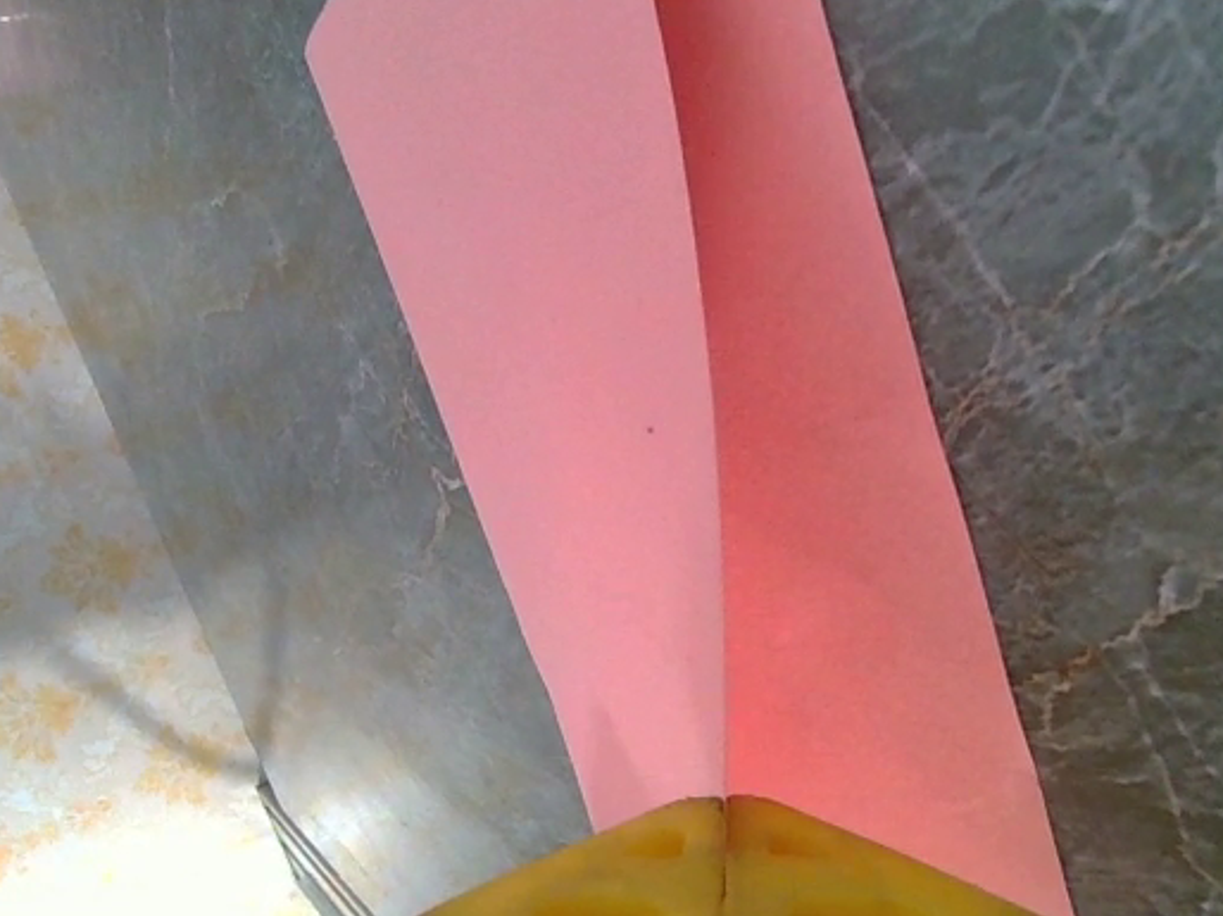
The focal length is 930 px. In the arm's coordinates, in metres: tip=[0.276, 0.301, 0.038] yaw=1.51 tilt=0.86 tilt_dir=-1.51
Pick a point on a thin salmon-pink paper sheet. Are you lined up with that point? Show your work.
Thin salmon-pink paper sheet: pixel (596, 134)
Spot straight below the gripper: (868, 746)
Error right in the picture ≈ -0.044 m
Error up in the picture ≈ 0.059 m
Picture right, in the arm's axes = (cos(yaw), sin(yaw)) = (cos(1.51), sin(1.51)) = (0.061, 0.998)
Picture up, in the arm's axes = (-sin(yaw), cos(yaw)) = (-0.998, 0.061)
Move = error right × picture right + error up × picture up = -0.044 × (0.061, 0.998) + 0.059 × (-0.998, 0.061) = (-0.062, -0.040) m
New position = tip + move = (0.276, 0.301) + (-0.062, -0.040) = (0.214, 0.261) m
Length of the move = √((-0.062)² + (-0.040)²) = 0.074 m
Lined up (within 0.02 m)? 0.074 ≥ 0.02, so no
